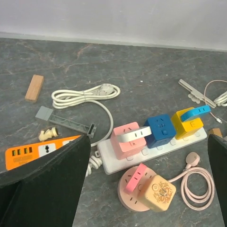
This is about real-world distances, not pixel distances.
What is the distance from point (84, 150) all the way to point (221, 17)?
0.74m

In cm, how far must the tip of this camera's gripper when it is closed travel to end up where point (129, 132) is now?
26.5

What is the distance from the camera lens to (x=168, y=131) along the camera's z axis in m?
0.47

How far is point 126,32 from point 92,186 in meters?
0.49

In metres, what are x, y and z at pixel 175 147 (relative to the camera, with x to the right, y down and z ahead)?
(0.164, 0.091, 0.520)

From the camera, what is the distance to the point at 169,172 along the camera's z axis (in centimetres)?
51.9

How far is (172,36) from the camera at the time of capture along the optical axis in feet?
2.35

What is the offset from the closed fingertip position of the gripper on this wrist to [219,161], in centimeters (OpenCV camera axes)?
(3.8, 1.0, -3.4)

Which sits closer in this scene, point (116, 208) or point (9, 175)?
point (9, 175)

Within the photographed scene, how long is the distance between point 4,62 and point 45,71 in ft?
0.33

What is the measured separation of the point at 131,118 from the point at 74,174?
17.97 inches

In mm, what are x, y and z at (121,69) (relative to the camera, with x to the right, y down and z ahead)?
(27, -137, 649)

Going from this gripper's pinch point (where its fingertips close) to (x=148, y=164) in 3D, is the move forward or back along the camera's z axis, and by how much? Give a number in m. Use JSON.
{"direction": "forward", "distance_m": 0.374}

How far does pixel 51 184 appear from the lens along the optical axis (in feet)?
0.32

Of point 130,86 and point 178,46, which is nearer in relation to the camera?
point 130,86

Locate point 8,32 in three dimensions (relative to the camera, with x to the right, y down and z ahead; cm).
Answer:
(-29.5, -23.2, 64.8)

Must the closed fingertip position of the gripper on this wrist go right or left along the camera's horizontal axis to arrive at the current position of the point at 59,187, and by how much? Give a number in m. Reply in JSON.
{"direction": "left", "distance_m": 0.051}

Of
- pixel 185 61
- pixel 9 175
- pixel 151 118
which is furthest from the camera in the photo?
pixel 185 61

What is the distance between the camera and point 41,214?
3.51 inches

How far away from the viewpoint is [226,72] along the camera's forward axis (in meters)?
0.72

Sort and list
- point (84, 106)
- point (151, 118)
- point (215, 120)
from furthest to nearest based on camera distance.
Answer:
point (215, 120), point (84, 106), point (151, 118)

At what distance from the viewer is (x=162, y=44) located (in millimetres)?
731

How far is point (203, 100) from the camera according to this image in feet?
2.08

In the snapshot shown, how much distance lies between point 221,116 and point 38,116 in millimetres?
537

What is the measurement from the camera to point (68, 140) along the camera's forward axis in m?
0.49

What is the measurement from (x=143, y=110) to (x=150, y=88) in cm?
8.5
